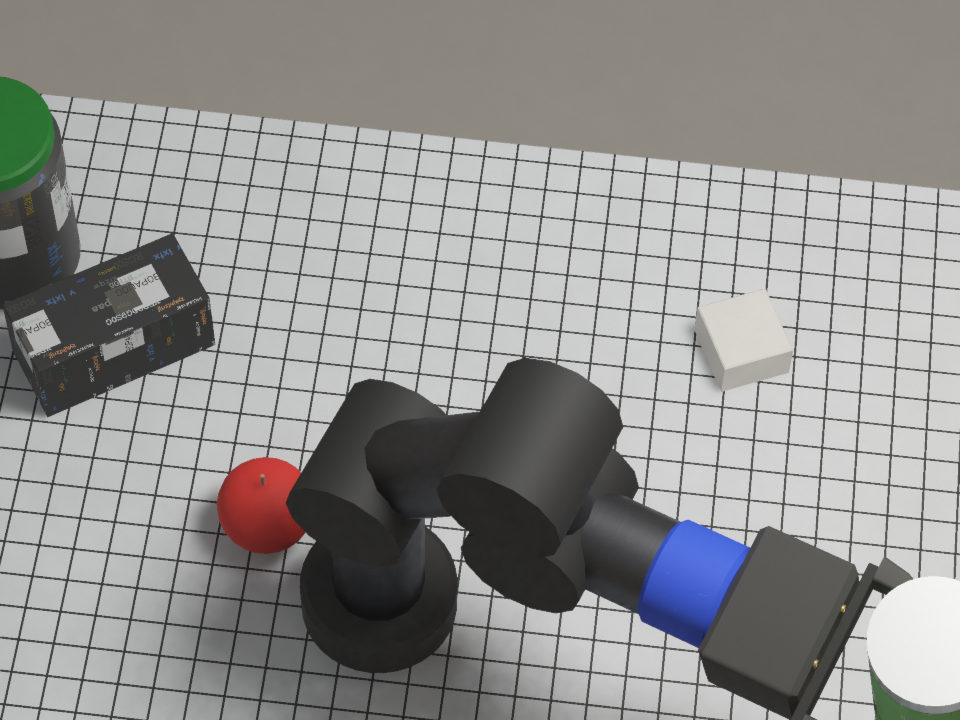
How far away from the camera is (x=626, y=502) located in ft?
5.517

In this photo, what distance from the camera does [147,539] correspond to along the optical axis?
189.8 centimetres

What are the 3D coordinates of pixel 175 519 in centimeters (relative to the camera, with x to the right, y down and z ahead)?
(-19.1, 10.0, 190.6)

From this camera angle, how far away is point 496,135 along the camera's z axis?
3084 mm

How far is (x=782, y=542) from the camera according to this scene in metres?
1.650

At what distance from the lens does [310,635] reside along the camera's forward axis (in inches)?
73.21

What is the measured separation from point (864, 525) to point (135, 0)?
1.473 m

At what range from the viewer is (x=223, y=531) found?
190.2 cm

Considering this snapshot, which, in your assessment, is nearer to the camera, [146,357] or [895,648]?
[895,648]

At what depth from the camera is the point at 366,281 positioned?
1.999m

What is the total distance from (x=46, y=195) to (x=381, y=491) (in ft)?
1.142

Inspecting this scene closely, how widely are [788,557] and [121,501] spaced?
0.475m

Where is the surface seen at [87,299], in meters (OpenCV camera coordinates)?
(-0.248, -0.038, 1.920)

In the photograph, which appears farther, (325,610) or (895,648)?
(325,610)

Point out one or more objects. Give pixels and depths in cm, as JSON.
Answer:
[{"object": "block", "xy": [743, 339], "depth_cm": 194.5}]

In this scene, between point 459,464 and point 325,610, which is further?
point 325,610

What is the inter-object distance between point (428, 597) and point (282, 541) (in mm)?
98

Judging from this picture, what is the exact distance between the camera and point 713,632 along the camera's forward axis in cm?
163.8
